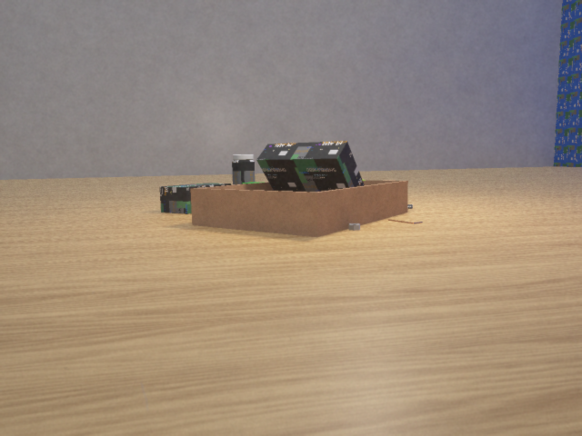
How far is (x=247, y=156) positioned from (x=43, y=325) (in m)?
0.908

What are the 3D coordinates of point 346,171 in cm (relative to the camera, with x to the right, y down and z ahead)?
(11.7, -9.8, 98.3)

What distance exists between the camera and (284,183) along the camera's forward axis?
108.8 centimetres

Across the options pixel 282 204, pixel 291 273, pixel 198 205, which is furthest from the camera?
pixel 198 205

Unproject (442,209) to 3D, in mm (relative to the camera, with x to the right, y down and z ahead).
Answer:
(374, -21, 1162)

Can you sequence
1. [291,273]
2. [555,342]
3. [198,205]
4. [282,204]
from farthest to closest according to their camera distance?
[198,205]
[282,204]
[291,273]
[555,342]

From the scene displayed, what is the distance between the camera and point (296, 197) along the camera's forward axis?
80.0cm

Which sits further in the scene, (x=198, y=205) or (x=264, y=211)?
(x=198, y=205)

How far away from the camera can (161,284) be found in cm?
50.4

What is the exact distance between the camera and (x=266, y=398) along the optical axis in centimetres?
26.1

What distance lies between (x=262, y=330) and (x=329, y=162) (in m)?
0.641

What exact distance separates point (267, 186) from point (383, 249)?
51.8cm

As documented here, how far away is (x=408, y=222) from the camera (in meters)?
0.930

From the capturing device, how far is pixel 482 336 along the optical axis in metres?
0.344

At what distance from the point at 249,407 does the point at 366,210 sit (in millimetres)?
707

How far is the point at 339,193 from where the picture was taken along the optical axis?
837 millimetres

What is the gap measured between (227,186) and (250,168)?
243 mm

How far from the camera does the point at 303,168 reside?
1.017m

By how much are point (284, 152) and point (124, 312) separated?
682 millimetres

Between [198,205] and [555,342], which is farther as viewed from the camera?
[198,205]

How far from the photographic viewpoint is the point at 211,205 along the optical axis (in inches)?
36.19

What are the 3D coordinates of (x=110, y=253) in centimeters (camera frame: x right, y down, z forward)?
(-25.9, 5.2, 67.7)

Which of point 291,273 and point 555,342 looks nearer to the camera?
point 555,342
